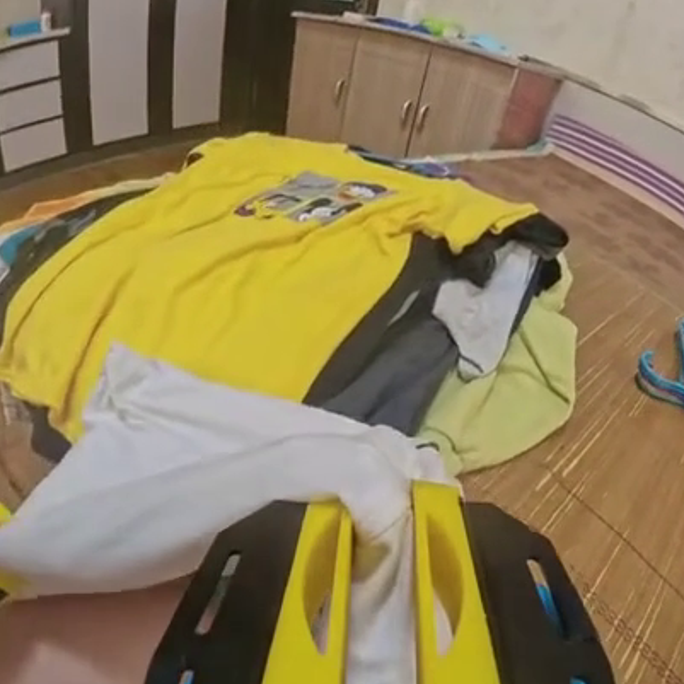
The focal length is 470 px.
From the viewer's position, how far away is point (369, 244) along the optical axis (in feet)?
1.94

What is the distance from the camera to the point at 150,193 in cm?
66.9

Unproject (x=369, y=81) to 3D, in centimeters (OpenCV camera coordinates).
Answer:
(9.6, -106.7, 185.8)

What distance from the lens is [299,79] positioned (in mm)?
2093

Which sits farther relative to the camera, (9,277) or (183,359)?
(9,277)

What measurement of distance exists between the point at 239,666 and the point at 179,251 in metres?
0.53

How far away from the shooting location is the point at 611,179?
1.64 metres

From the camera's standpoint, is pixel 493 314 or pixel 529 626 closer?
pixel 529 626

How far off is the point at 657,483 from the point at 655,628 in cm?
19.5

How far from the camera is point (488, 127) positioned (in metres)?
1.60

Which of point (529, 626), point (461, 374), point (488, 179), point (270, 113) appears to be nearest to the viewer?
point (529, 626)

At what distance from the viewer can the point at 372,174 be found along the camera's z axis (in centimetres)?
76.3

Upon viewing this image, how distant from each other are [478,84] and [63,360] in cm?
163.3

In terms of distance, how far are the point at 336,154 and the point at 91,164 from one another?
94.88 inches

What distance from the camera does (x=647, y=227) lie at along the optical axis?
4.373ft

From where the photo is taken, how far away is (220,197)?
691 millimetres

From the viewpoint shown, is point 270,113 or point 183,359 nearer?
point 183,359

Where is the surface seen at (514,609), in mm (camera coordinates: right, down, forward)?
(30, 45, 70)

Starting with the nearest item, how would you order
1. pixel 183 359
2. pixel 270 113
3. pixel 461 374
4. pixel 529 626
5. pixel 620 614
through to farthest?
pixel 529 626
pixel 620 614
pixel 183 359
pixel 461 374
pixel 270 113

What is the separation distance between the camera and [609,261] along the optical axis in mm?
989

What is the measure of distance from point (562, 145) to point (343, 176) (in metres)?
1.40

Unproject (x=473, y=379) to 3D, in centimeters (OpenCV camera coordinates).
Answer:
(14.7, 3.8, 52.6)

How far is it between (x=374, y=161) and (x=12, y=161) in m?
2.45
